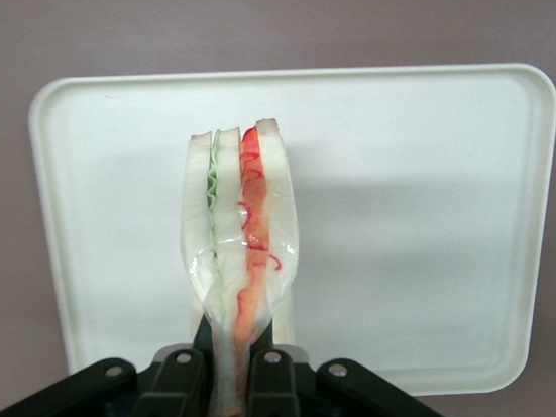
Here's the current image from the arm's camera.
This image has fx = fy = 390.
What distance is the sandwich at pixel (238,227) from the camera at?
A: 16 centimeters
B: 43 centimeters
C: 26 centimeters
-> A
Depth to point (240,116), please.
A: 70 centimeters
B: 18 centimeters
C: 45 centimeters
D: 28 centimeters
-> D
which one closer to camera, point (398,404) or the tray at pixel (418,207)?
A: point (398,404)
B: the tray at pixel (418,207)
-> A
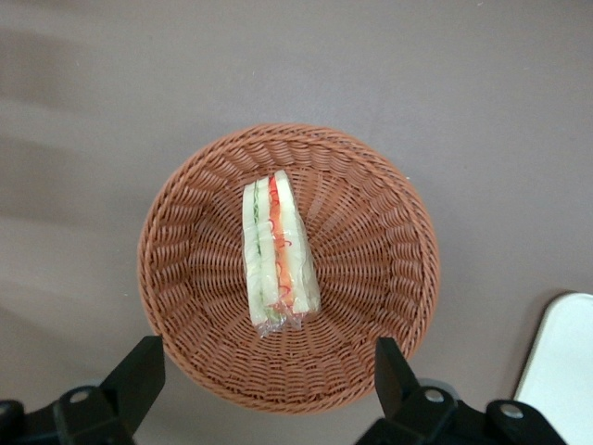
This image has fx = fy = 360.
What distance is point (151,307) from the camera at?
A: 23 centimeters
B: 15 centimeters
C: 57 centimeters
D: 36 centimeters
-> D
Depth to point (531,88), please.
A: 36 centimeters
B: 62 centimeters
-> A
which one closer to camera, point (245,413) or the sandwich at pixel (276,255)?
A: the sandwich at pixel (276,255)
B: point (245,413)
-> A
